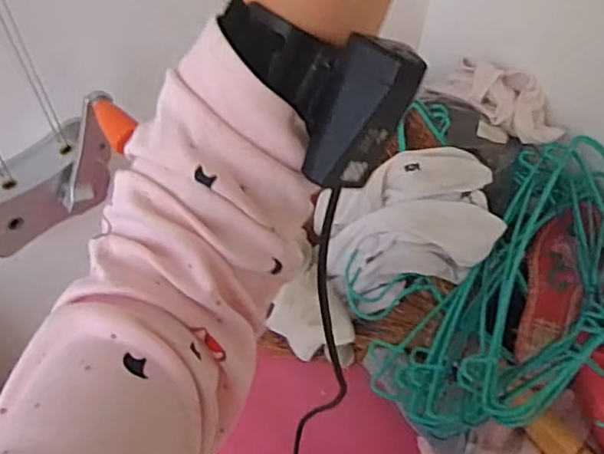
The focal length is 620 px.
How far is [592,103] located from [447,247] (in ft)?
1.045

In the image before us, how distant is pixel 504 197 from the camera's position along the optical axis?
0.798 m

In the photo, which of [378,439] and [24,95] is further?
[378,439]

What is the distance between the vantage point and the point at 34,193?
1.991 feet

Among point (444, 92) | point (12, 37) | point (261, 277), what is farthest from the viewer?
point (444, 92)

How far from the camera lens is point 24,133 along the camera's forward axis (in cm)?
58.1

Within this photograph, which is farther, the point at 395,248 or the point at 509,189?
the point at 509,189

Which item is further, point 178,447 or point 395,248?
point 395,248

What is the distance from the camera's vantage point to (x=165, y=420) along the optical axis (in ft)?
0.841

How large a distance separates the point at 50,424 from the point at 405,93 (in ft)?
0.640

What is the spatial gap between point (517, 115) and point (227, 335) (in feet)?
2.034

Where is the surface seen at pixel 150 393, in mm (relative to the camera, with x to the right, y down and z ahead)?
(-62, 69, 253)

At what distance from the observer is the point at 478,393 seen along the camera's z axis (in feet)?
2.037

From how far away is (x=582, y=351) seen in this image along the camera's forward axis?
2.125ft

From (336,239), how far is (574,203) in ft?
0.990

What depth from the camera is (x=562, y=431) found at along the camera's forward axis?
2.267 feet

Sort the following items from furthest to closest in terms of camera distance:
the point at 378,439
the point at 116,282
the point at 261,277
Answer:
the point at 378,439
the point at 261,277
the point at 116,282

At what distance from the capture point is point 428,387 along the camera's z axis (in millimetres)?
643

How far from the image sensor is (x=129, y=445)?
24.0cm

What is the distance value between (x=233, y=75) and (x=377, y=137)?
7.0cm

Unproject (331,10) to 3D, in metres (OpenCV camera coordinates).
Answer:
(0.013, -0.097, 0.275)

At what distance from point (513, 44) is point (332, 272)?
0.430 m

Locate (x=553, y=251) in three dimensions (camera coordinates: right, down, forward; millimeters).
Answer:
(322, 32, 790)
